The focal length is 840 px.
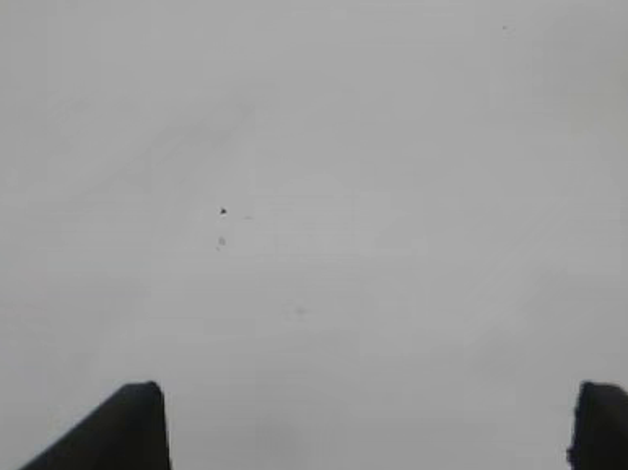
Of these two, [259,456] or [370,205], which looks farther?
[370,205]

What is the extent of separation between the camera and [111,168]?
469 mm

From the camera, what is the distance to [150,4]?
548mm

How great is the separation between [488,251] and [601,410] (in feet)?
1.006

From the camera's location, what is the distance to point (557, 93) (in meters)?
0.471

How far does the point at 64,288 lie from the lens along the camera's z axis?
1.393 ft

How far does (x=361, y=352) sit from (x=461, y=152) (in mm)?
131

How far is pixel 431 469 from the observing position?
35.0cm

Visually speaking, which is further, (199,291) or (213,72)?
(213,72)

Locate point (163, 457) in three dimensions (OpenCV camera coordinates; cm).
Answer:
(-1.9, 2.9, 10.9)

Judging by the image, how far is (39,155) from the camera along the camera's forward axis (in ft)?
1.571

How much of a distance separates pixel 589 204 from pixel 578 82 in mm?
89

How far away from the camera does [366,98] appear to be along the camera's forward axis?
482 millimetres

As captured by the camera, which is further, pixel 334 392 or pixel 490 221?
pixel 490 221

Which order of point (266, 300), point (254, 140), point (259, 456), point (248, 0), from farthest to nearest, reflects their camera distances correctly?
point (248, 0) > point (254, 140) > point (266, 300) > point (259, 456)

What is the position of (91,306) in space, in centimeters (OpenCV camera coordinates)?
(-10.7, 3.5, 41.6)

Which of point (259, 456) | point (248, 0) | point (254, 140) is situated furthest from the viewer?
point (248, 0)

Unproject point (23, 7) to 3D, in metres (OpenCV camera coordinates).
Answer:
(-0.185, -0.145, 0.558)

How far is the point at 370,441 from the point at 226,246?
12.8 centimetres

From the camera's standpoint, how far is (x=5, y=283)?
16.91 inches

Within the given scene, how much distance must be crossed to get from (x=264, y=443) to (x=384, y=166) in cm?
16.4

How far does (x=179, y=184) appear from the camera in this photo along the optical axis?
1.500 feet

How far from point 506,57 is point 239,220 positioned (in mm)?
187
